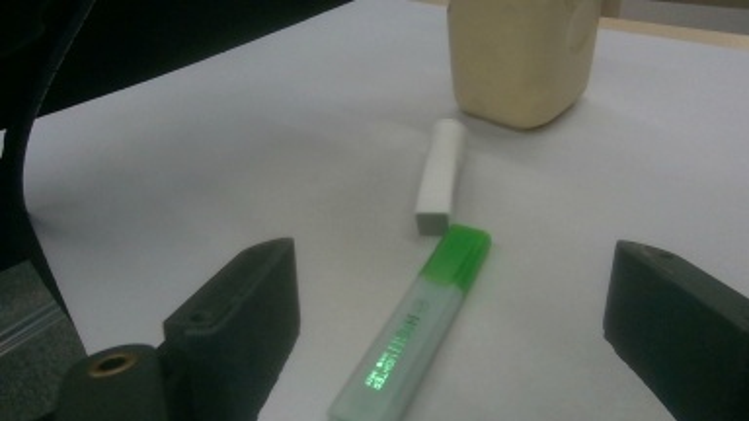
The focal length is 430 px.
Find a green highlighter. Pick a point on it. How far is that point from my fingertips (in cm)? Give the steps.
Where the fingertips would meet: pixel (446, 258), depth ~ 11.2 cm
Green highlighter: pixel (365, 412), depth ~ 15.2 cm
Ahead = object depth - fingertip depth = 15.2 - 11.2 = 4.0 cm
Right of the fingertips ~ -2.6 cm
Down from the fingertips ~ 5.8 cm
Straight-line distance = sqrt(ahead**2 + right**2 + down**2) = sqrt(4.0**2 + (-2.6)**2 + 5.8**2) = 7.5 cm
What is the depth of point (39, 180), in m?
0.336
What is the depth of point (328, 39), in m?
0.509
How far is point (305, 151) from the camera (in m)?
0.324
